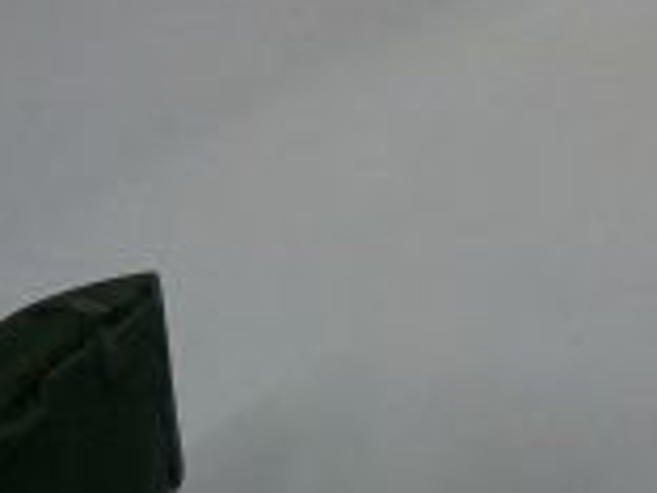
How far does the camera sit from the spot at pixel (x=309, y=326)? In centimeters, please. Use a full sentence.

The distance between the lens and the spot at pixel (x=309, y=326) is 16.7 cm.

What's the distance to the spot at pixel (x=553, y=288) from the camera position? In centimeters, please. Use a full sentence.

The range from the camera to the spot at pixel (x=553, y=288) is 16.5 cm.

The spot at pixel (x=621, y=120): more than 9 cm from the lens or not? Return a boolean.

True

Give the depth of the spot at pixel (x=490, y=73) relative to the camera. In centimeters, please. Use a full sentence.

In camera coordinates, the spot at pixel (x=490, y=73) has a depth of 20.9 cm.

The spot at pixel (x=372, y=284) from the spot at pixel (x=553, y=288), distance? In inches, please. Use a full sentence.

Measured in 3D, the distance from the spot at pixel (x=372, y=284) to the spot at pixel (x=553, y=288) is 1.3 in.

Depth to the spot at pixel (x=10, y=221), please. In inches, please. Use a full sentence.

The distance between the lens and the spot at pixel (x=10, y=221) is 7.7 in.

